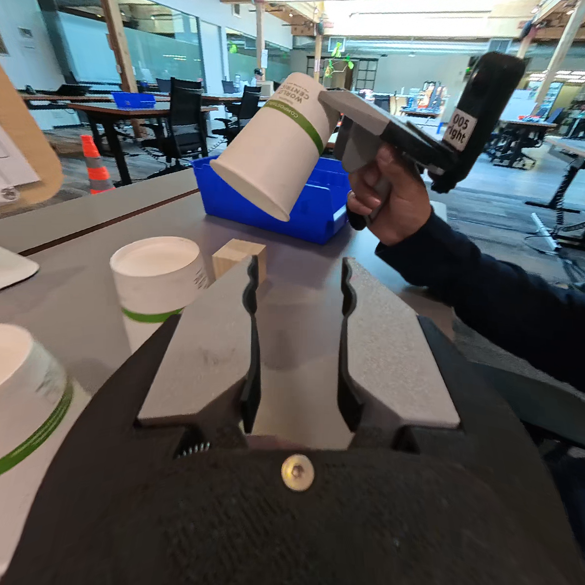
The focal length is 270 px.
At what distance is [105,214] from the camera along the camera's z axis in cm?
54.2

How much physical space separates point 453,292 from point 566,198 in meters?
4.782

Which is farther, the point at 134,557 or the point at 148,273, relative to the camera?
the point at 148,273

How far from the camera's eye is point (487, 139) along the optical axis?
0.861 feet

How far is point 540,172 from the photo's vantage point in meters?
4.684

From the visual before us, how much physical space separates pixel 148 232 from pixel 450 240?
18.75 inches

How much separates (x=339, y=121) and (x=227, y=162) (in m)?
0.125

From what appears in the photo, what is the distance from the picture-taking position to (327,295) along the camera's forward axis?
0.364 metres

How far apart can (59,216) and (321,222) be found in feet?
1.617

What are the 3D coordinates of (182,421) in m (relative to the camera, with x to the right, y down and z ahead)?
(-0.025, 0.029, 0.064)

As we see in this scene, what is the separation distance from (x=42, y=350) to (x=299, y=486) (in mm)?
166

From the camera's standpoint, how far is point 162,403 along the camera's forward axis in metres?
0.068

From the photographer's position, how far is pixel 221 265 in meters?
0.339

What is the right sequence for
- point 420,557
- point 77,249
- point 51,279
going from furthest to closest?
point 77,249 > point 51,279 > point 420,557

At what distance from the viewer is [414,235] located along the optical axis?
0.322 m

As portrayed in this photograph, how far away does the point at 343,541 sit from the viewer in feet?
0.143

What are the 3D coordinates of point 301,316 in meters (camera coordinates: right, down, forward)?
(0.012, 0.027, 0.329)

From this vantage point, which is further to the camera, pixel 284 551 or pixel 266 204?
pixel 266 204

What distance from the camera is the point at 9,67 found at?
476.4 centimetres

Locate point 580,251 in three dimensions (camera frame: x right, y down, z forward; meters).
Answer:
(2.490, -0.363, 2.264)

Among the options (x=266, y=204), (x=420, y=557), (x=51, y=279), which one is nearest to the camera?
(x=420, y=557)

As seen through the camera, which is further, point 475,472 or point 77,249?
point 77,249
